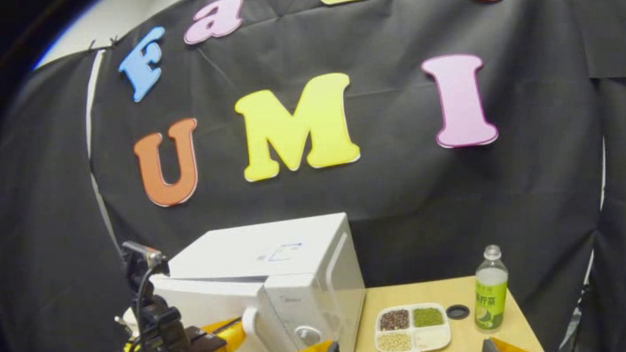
The microwave oven near (273, 282) is how far from the camera in mm?
About 410 mm

What distance is the spot at (255, 253) from the camera at in mm?
About 547 mm

What's the z-distance of the spot at (402, 43) from the camera in mm?
About 724 mm

For the log: distance between the microwave oven near (273, 282) and the spot at (353, 195) in mm?
About 459 mm

How far does the camera sit from the spot at (353, 195) in mm?
About 814 mm

How far do you reckon the spot at (446, 263) is from the spot at (255, 253) in mm?
About 582 mm

Any idea how far the spot at (313, 292) is from the spot at (322, 114) in mm?
About 586 mm

Determine whether the spot at (313, 292) is positioned farther from the camera than the spot at (322, 114).
No

